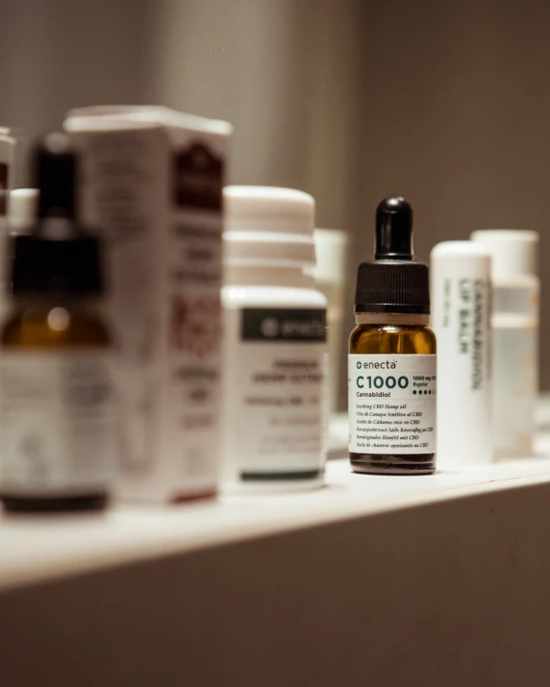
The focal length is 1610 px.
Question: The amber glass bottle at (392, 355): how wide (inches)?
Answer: Best guess: 1.0in.

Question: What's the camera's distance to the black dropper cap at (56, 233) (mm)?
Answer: I'd say 359mm.

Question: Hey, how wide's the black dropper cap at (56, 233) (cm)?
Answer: Best guess: 1.8cm.

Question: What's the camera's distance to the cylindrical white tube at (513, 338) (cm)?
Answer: The cylindrical white tube at (513, 338) sits about 58.4cm away.

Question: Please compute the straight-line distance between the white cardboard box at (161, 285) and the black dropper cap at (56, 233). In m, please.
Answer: They're about 0.028m apart.

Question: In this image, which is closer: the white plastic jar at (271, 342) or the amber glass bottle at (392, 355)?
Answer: The white plastic jar sits closer.

